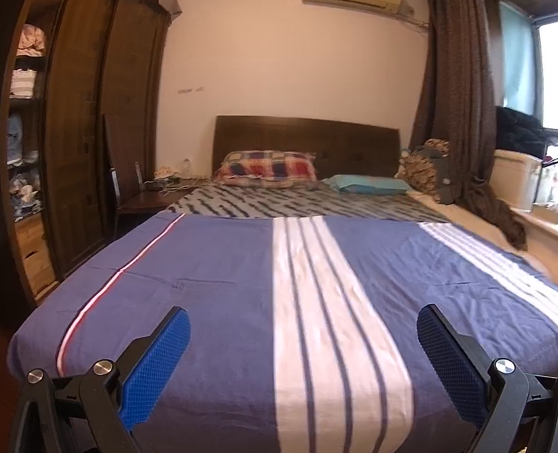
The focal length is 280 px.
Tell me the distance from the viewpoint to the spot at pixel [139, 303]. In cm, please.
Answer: 51.2 cm
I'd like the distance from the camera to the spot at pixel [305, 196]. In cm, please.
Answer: 160.7 cm
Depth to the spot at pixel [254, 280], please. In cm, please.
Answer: 64.4 cm
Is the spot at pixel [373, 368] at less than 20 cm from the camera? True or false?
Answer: False
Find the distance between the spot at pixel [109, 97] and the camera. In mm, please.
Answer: 1406 mm
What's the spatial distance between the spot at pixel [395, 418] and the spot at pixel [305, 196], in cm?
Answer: 137.6 cm
